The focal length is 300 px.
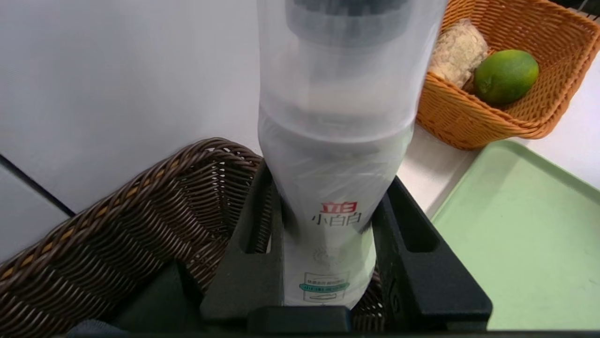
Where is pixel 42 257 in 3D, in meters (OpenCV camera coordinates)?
(-0.145, 0.048, 0.169)

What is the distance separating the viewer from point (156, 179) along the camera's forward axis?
0.666ft

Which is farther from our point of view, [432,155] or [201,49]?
[432,155]

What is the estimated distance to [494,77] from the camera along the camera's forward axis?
0.377m

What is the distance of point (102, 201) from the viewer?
0.190 meters

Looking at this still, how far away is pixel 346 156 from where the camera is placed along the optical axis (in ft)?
0.328

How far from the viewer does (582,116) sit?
0.434 m

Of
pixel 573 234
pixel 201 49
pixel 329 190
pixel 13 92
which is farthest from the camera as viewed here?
pixel 573 234

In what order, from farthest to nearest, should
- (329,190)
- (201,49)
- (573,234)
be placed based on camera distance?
(573,234)
(201,49)
(329,190)

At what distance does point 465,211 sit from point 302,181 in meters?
0.289

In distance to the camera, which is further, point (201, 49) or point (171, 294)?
point (171, 294)

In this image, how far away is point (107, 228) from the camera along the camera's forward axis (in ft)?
0.625

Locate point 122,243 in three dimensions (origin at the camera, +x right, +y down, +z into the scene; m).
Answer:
(-0.122, 0.050, 0.207)

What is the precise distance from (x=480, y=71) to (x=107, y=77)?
0.420m

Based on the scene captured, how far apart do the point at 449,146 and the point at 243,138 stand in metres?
0.267

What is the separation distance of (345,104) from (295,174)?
0.105 feet

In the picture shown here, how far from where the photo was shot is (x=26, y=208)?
0.546 ft

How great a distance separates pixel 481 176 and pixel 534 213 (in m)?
0.066

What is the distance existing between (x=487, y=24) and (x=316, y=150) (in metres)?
0.544

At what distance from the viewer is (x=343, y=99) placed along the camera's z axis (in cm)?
9.0

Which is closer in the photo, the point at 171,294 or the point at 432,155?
the point at 171,294

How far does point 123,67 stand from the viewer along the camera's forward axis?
0.526 feet

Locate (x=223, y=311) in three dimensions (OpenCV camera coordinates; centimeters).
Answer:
(-2.0, 3.8, 8.1)
